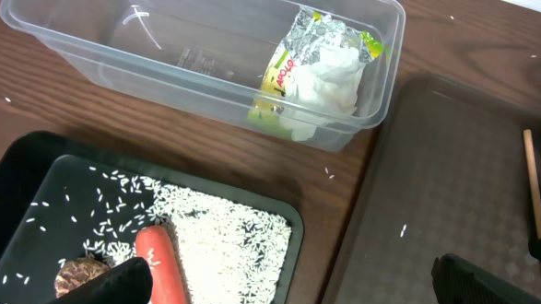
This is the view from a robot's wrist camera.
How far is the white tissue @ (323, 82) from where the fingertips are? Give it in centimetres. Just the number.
21
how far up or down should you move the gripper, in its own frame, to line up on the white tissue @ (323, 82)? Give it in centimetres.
up 2
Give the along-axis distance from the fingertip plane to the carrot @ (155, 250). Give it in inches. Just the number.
5
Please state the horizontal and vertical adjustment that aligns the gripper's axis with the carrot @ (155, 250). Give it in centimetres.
left 12, then down 10
